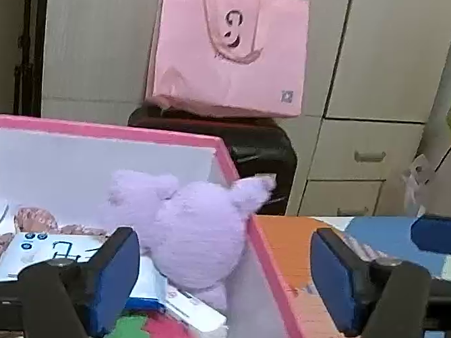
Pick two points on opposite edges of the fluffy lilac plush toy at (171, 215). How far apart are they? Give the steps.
Real size ≈ 9.6 cm
Edges: (110, 192), (245, 244)
Size in pixels = √((245 - 110)² + (244 - 192)²) = 145 px
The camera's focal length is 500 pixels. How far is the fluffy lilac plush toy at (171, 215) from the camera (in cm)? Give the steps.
Depth = focal length × real size / size in pixels = 500 × 9.6 / 145 = 33.1 cm
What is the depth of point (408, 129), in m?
1.37
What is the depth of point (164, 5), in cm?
100.4
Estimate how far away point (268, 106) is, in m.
1.04
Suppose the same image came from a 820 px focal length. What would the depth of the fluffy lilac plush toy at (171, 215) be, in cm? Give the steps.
Depth = focal length × real size / size in pixels = 820 × 9.6 / 145 = 54.3 cm
